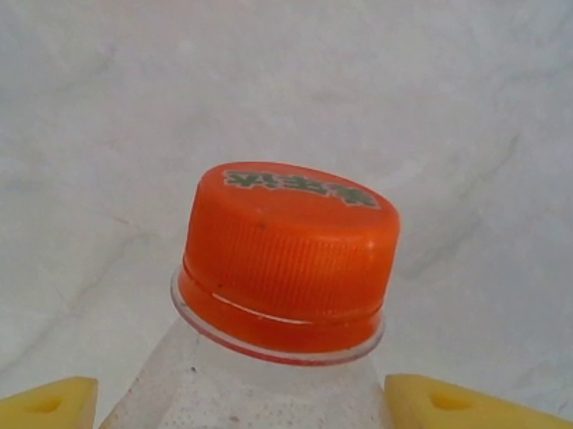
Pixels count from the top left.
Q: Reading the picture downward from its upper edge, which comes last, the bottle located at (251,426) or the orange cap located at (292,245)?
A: the bottle
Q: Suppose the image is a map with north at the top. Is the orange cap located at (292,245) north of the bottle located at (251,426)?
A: yes
